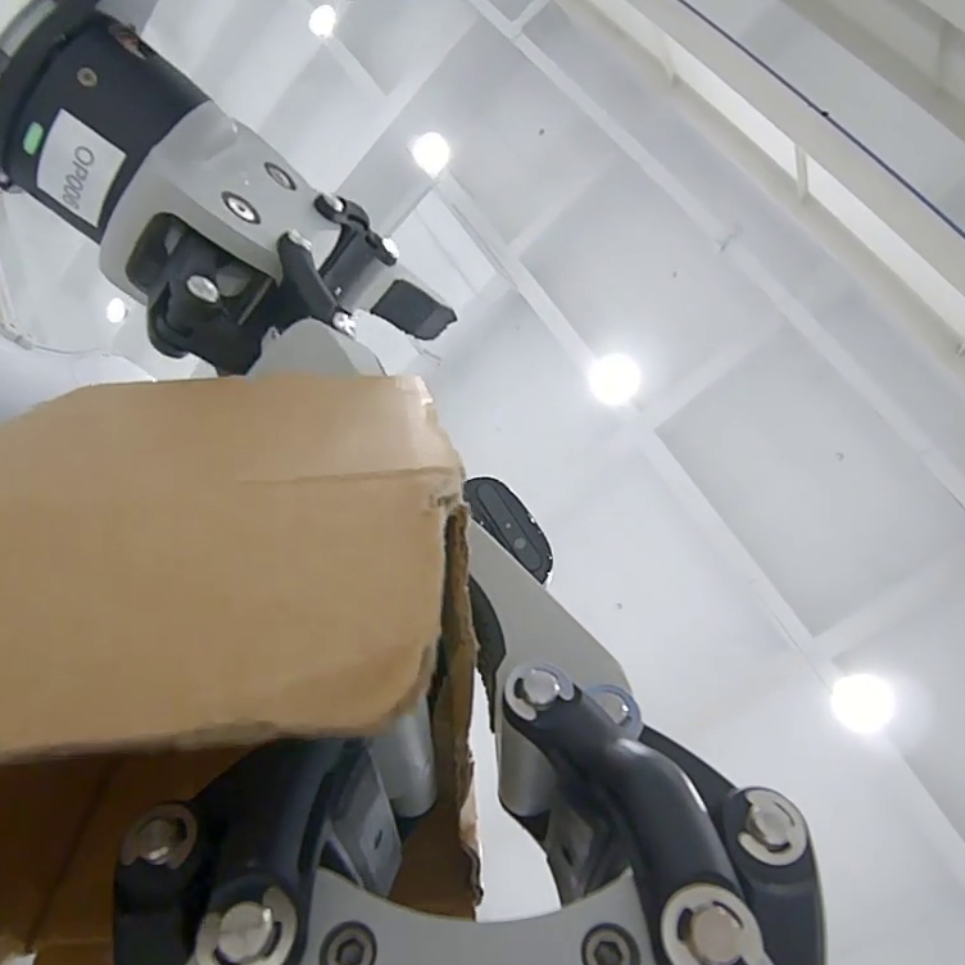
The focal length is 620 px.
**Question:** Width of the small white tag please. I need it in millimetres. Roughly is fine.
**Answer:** 19

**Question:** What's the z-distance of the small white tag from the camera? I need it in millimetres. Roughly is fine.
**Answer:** 156

